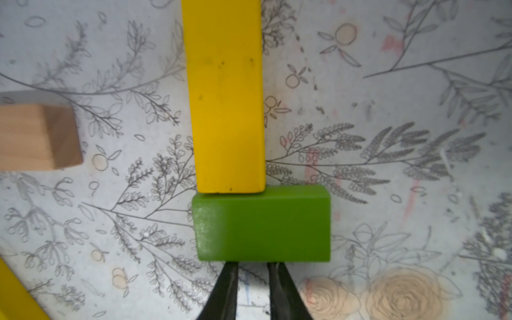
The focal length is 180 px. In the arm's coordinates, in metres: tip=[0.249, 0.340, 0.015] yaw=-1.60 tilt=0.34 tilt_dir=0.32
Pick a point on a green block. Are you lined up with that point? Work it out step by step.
Green block: pixel (272, 226)
Spot straight below the gripper: (255, 259)
Error right in the image ≈ 0.010 m
Error up in the image ≈ 0.026 m
Image right, in the arm's axes = (cos(yaw), sin(yaw)) = (cos(-1.60), sin(-1.60)) = (-0.029, -1.000)
Image up, in the arm's axes = (-sin(yaw), cos(yaw)) = (1.000, -0.029)
Move = error right · image right + error up · image up = 0.010 · (-0.029, -1.000) + 0.026 · (1.000, -0.029) = (0.026, -0.011) m
New position = tip + move = (0.249, 0.340) + (0.026, -0.011) = (0.275, 0.329) m
Distance to move = √(0.026² + (-0.011)²) = 0.028 m
Lined up (within 0.02 m)? 0.028 ≥ 0.02, so no
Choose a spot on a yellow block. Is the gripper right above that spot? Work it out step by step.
Yellow block: pixel (223, 24)
Spot straight below the gripper: (255, 259)
Error right in the image ≈ -0.010 m
Error up in the image ≈ 0.100 m
Image right, in the arm's axes = (cos(yaw), sin(yaw)) = (cos(-1.60), sin(-1.60)) = (-0.029, -1.000)
Image up, in the arm's axes = (-sin(yaw), cos(yaw)) = (1.000, -0.029)
Move = error right · image right + error up · image up = -0.010 · (-0.029, -1.000) + 0.100 · (1.000, -0.029) = (0.100, 0.007) m
New position = tip + move = (0.249, 0.340) + (0.100, 0.007) = (0.349, 0.347) m
Distance to move = √(0.100² + 0.007²) = 0.100 m
Lined up (within 0.02 m)? 0.100 ≥ 0.02, so no
